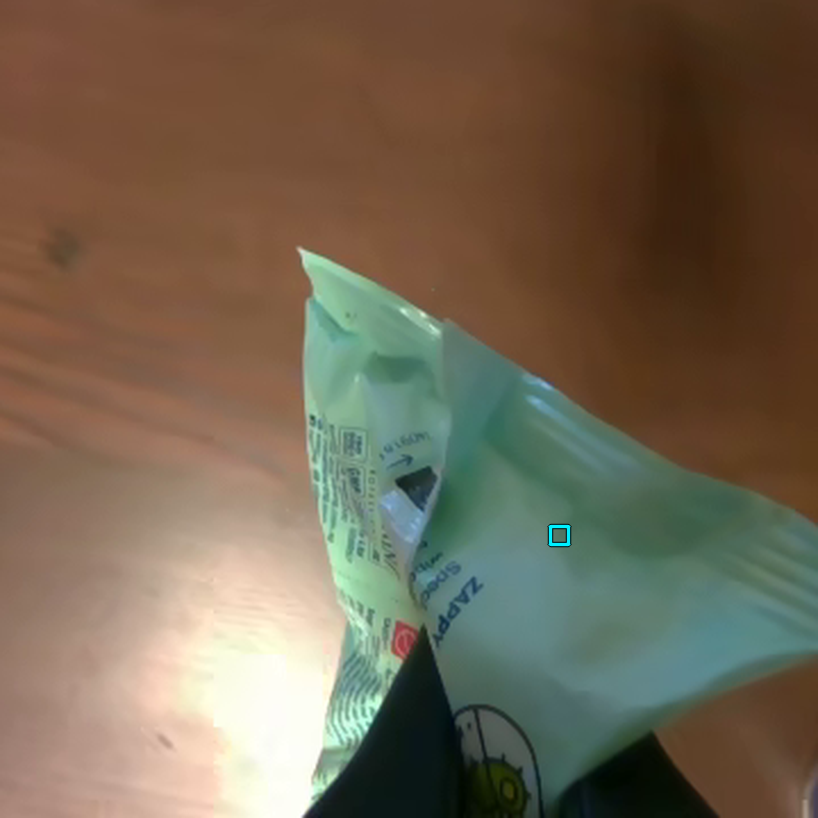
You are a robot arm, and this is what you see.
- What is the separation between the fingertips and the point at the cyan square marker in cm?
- About 2.6 cm
